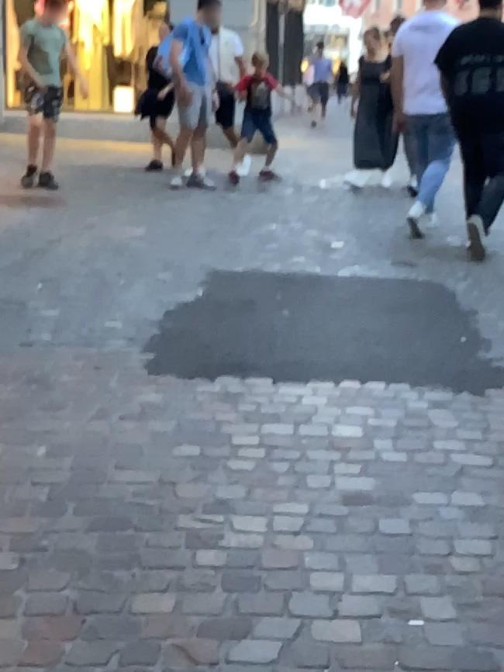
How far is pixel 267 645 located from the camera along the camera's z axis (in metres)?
2.61

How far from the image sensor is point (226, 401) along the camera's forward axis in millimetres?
4328

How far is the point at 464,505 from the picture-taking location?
11.2 feet

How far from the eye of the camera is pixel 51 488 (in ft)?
11.5

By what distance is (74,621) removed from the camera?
8.89ft
